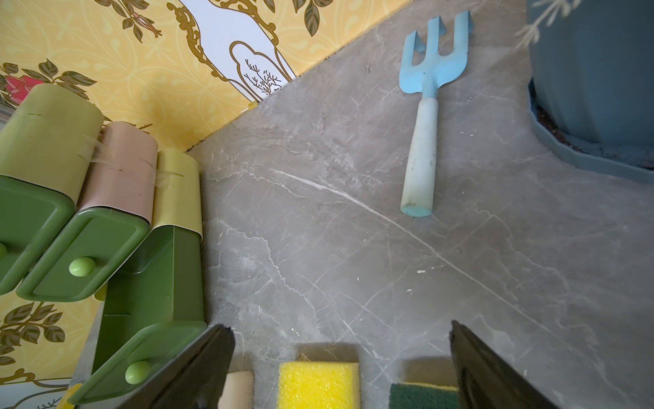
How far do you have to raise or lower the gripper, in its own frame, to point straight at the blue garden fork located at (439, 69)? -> up: 3.9 in
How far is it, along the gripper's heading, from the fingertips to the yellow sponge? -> about 1.7 in
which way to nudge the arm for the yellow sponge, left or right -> left
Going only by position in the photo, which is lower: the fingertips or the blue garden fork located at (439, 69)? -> the fingertips
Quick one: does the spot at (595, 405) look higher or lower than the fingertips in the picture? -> lower
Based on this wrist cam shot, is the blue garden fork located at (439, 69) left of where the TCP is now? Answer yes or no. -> no
